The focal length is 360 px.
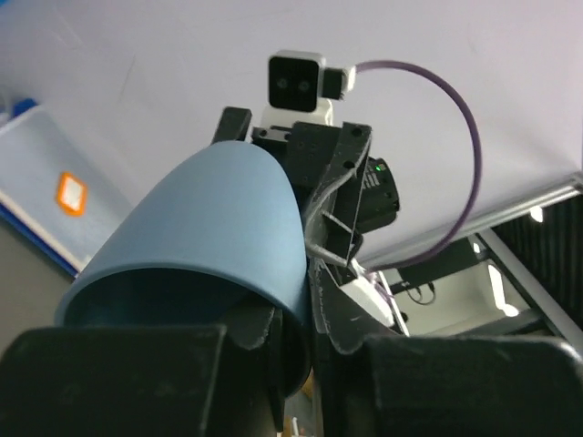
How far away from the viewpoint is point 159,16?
0.554 metres

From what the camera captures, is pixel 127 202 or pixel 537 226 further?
pixel 537 226

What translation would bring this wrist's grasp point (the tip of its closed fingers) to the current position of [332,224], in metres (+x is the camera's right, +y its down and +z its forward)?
(0.023, -0.016, 0.081)

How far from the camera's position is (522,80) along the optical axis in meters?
0.662

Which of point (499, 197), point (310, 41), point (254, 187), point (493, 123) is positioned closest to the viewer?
point (254, 187)

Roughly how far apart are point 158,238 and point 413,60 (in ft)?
2.125

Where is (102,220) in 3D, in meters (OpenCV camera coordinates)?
(-0.352, 0.003, 0.642)

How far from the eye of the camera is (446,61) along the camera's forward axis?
631mm

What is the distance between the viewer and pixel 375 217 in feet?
1.120

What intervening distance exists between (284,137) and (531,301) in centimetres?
463.6

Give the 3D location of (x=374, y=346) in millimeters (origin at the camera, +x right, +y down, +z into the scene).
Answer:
(8, 14, 38)

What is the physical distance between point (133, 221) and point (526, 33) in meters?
0.750

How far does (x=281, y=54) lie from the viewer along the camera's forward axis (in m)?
0.277

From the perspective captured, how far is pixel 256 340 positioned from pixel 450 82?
0.712 metres

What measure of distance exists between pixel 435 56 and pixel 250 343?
27.14 inches

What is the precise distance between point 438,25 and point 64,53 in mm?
620

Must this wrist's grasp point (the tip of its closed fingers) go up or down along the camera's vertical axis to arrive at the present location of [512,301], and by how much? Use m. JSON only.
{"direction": "down", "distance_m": 0.962}

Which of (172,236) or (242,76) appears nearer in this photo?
(172,236)

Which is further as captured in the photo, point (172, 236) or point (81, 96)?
point (81, 96)

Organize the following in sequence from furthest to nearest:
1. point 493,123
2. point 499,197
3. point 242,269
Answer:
point 499,197
point 493,123
point 242,269

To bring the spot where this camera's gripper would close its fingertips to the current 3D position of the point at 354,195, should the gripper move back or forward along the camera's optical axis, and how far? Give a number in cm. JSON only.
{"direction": "forward", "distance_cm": 10.1}

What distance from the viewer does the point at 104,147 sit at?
2.196 ft

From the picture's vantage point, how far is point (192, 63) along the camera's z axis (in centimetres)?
59.8

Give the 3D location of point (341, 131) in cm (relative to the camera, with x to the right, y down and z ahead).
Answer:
(3.2, -6.1, 25.0)

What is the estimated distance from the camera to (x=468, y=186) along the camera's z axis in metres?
0.795

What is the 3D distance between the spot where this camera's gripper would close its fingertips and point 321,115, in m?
0.175

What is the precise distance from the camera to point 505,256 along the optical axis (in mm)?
4253
